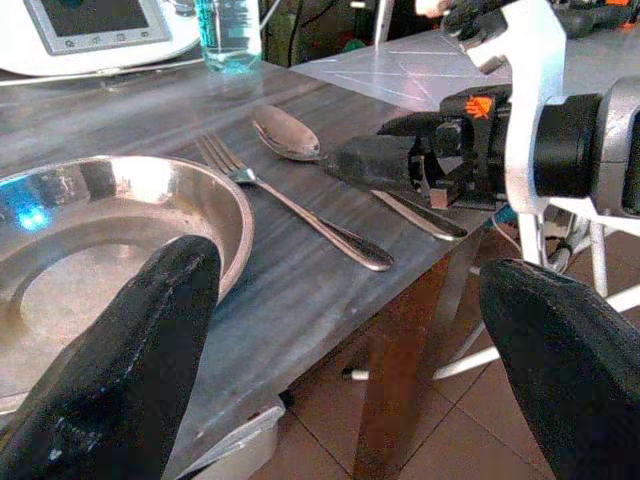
1. Check if point (388, 154) is closer to camera than point (11, 372).
A: No B: Yes
A: No
2. Find the distance between the plate @ (110, 230) and the camera.
A: 63.6 cm B: 14.1 cm C: 38.5 cm D: 23.3 cm
D: 23.3 cm
3. Which sits in front relative to the camera, point (559, 69) or point (576, 390)?
A: point (576, 390) B: point (559, 69)
A: point (576, 390)
4. How far is point (419, 187) from where the picture was taken?
A: 9.9 cm B: 21.5 cm
B: 21.5 cm
5. Find the real distance, not the image one, between point (419, 187) and the plate @ (110, 230).
A: 5.1 cm B: 2.7 cm C: 17.6 cm D: 9.5 cm
C: 17.6 cm
6. What's the 3D distance point (559, 69) to point (11, 372)?
A: 12.4 cm B: 5.9 cm C: 26.1 cm
C: 26.1 cm
7. What's the distance between point (388, 154) and point (329, 336)?
A: 9.7 cm B: 6.6 cm C: 4.5 cm D: 3.0 cm
A: 9.7 cm
8. Compute the depth of point (117, 15) in camera coordinates.
A: 85.3 cm B: 313.1 cm C: 44.5 cm D: 163.4 cm
C: 44.5 cm
